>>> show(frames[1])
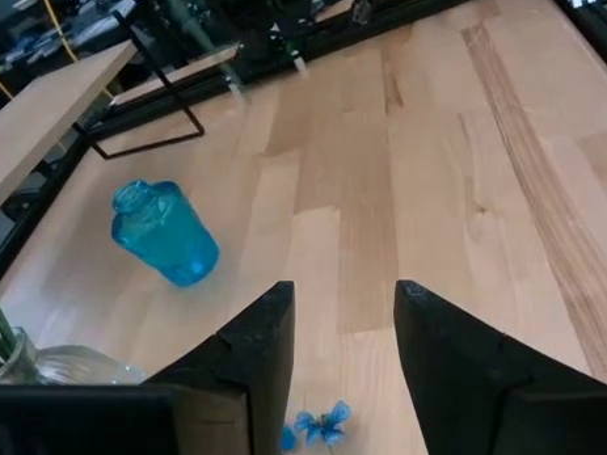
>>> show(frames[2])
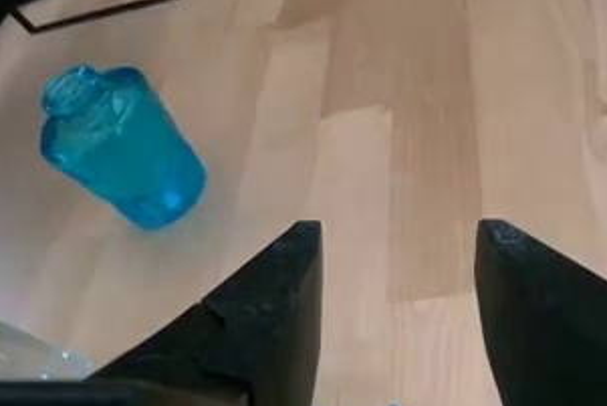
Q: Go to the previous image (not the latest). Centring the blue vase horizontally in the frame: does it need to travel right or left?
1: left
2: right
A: 2
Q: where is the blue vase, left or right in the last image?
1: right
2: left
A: 2
